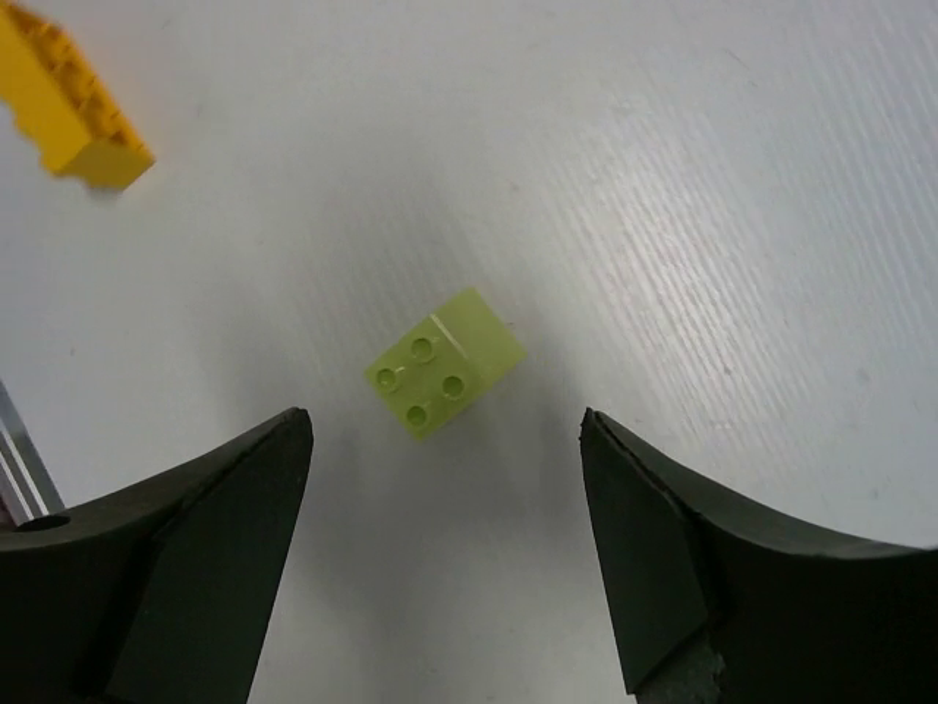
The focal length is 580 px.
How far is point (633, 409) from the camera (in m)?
0.204
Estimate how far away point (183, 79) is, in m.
0.217
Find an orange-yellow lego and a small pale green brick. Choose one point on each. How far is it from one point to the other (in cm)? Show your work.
Orange-yellow lego: pixel (63, 109), depth ≈ 19.4 cm
Small pale green brick: pixel (460, 348), depth ≈ 19.7 cm
Difference in the image plane ≈ 15.9 cm
Depth difference = 19.7 − 19.4 = 0.3 cm
Distance = √(difference in the image plane² + depth difference²) = √(15.9² + 0.3²) = 15.9 cm
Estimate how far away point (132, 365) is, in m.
0.234
